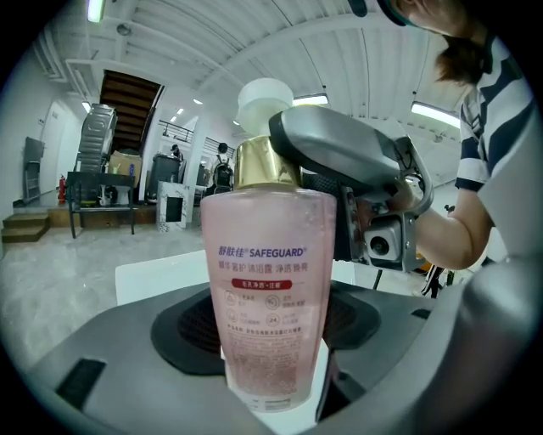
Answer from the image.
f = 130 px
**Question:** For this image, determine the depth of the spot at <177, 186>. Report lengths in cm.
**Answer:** about 175.5 centimeters

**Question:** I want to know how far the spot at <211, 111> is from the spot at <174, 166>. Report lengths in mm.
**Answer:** about 1385 millimeters

